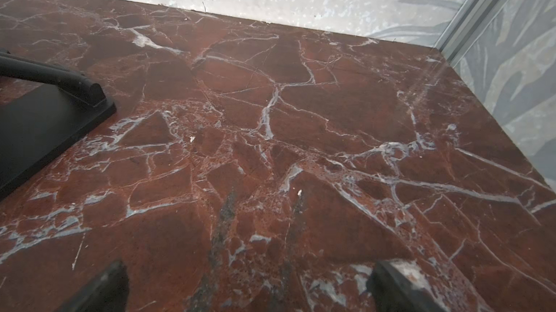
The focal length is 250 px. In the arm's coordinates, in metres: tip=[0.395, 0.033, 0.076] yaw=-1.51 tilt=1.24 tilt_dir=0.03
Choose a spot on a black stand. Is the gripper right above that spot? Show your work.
Black stand: pixel (12, 143)
Spot straight below the gripper: (231, 311)
Gap right in the image: about -0.171 m
Gap up in the image: about 0.097 m
Image right, in the arm's axes = (cos(yaw), sin(yaw)) = (cos(-1.51), sin(-1.51)) = (0.061, -0.998)
Image up, in the arm's axes = (-sin(yaw), cos(yaw)) = (0.998, 0.061)
Move = gap right * image right + gap up * image up = -0.171 * (0.061, -0.998) + 0.097 * (0.998, 0.061) = (0.086, 0.177) m
Target = tip + move = (0.395, 0.033) + (0.086, 0.177) = (0.481, 0.210) m
Length of the move = sqrt(0.086^2 + 0.177^2) = 0.197 m
Lined up (within 0.02 m)? 0.197 >= 0.02, so no
